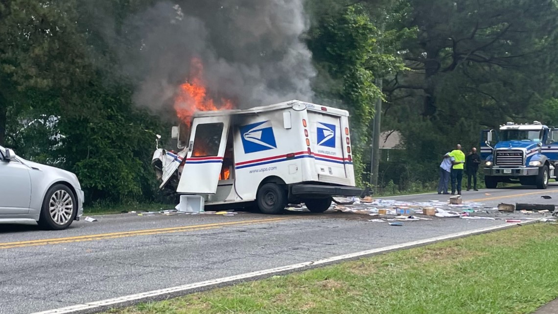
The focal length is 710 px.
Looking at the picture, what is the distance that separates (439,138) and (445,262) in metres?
29.9

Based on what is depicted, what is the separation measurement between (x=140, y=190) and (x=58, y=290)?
459 inches

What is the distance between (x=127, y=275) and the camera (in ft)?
23.6

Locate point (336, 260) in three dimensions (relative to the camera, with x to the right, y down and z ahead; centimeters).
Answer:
(67, 121, 830)

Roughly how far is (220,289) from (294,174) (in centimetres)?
793

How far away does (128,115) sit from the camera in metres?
17.4

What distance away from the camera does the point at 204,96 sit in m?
16.7

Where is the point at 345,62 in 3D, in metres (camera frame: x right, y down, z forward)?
(2.10, -2.95, 22.28)

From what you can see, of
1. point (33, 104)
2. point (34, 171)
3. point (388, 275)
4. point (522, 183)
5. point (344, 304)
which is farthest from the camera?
point (522, 183)

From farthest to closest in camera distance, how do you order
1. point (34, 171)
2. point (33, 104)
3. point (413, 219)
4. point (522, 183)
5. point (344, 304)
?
point (522, 183), point (33, 104), point (413, 219), point (34, 171), point (344, 304)

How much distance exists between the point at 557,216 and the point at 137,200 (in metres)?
9.95

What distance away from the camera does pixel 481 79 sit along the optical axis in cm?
3722

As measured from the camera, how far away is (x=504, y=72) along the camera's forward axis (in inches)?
1441

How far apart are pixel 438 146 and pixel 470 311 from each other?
107ft

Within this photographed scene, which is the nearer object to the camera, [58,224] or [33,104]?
[58,224]

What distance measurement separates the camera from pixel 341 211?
52.0 feet

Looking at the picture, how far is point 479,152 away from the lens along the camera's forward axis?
36.6m

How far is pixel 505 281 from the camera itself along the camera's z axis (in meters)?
7.04

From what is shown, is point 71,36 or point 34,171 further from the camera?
point 71,36

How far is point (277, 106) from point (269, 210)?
2.14 meters

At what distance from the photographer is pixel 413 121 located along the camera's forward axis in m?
38.2

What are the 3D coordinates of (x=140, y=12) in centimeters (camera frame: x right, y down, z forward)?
(-313, -328, 1609)

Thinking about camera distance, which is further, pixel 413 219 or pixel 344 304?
pixel 413 219
